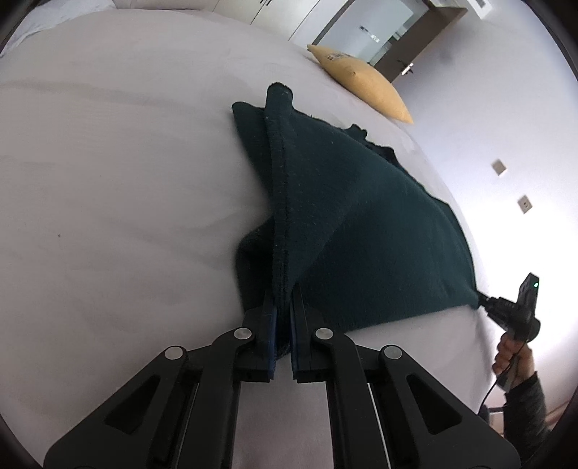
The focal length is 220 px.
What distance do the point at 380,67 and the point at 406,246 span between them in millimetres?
3167

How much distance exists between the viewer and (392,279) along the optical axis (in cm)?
18.8

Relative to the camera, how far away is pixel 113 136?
0.397ft

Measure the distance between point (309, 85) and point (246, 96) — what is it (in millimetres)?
271

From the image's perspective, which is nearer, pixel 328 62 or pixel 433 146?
pixel 328 62

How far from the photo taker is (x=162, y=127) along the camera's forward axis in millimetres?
151

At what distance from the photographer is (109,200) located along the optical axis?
0.103m

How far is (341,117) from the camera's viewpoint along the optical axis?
397 mm

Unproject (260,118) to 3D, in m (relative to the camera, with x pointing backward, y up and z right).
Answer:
(-0.207, 0.120, -0.024)

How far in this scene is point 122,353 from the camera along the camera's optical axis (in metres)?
0.074

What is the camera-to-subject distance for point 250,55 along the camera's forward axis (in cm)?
37.1

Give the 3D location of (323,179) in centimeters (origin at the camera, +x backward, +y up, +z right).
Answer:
(-18.0, 4.8, 3.3)

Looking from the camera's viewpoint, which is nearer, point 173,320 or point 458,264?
point 173,320

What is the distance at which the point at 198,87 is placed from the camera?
20.6 centimetres

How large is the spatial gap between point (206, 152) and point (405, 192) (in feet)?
0.812

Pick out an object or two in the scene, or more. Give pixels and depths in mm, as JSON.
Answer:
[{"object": "dark green garment", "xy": [361, 224], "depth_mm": 192}, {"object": "white bed sheet", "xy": [126, 217], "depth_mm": 106}, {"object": "yellow pillow", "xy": [361, 83], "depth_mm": 650}]

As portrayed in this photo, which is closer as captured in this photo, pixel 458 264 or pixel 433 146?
pixel 458 264

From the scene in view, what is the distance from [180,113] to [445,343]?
0.396m
